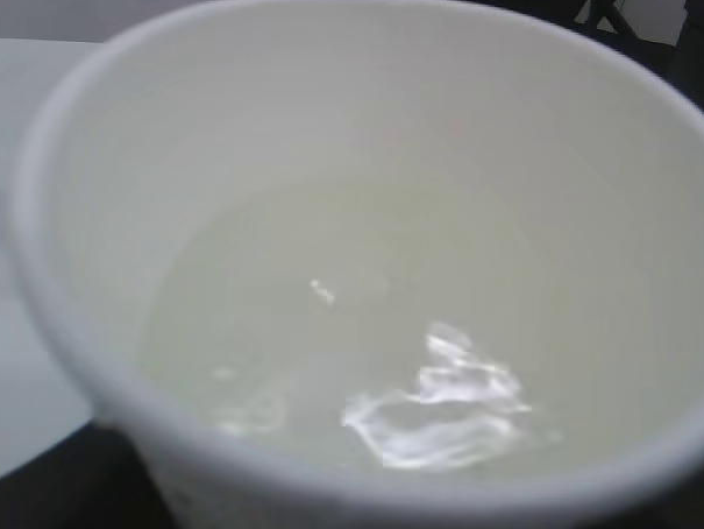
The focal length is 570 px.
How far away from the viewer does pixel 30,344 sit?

26.0 cm.

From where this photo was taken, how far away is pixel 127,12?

70.1 cm.

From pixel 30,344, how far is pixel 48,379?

2.4 cm.

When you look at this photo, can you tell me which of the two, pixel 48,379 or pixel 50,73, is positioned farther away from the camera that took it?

Pixel 50,73.

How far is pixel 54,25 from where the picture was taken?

68.0 cm.

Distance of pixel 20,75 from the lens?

49.0 cm.

